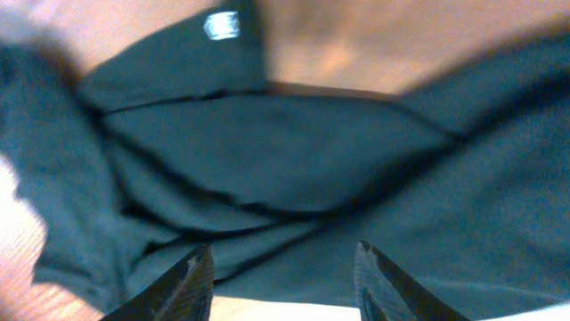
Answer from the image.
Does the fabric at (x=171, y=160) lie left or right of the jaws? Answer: left
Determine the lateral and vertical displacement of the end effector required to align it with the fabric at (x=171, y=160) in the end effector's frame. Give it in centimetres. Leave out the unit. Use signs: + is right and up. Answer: -9.7, -3.3
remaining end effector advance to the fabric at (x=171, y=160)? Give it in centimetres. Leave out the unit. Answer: 15.3
